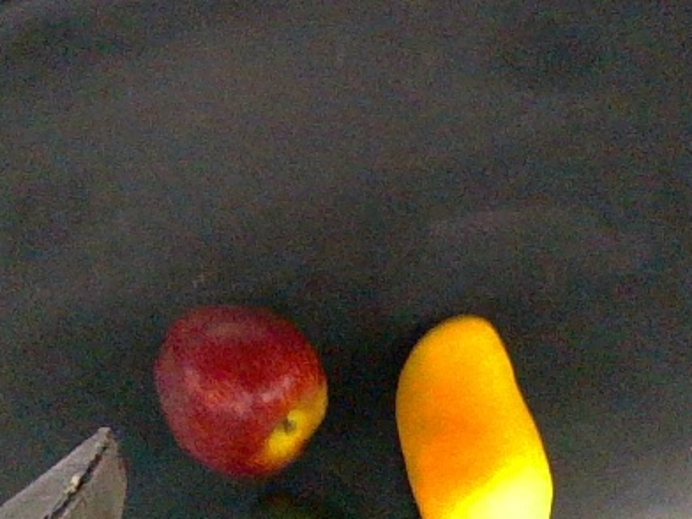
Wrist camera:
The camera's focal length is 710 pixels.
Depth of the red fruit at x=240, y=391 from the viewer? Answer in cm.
27.4

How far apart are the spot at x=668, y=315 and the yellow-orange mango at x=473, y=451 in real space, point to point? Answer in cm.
12.5

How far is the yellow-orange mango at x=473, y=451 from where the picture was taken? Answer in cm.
26.1

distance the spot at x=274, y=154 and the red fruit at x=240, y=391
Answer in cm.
16.2

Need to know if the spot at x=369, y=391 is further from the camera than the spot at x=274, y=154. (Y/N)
N

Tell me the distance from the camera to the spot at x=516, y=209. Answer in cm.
35.4

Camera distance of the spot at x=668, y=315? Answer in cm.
32.2

